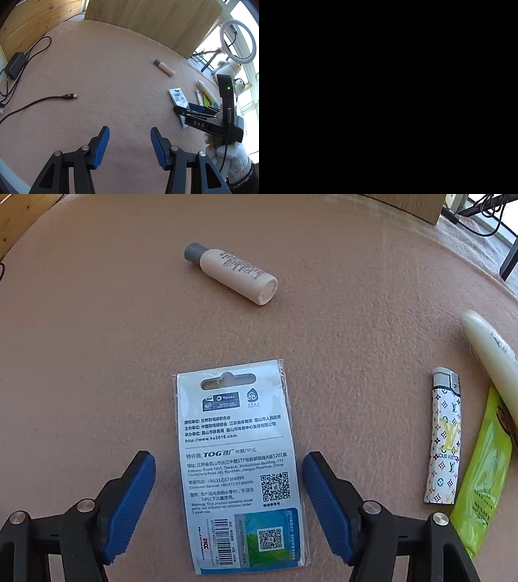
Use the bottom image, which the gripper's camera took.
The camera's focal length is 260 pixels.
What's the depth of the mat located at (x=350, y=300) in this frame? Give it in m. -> about 0.150 m
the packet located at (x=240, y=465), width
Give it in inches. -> about 2.2 in
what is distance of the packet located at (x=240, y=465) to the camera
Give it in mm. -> about 117 mm
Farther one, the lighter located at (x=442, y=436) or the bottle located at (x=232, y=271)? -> the bottle
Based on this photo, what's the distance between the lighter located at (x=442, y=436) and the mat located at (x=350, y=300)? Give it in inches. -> about 4.1 in
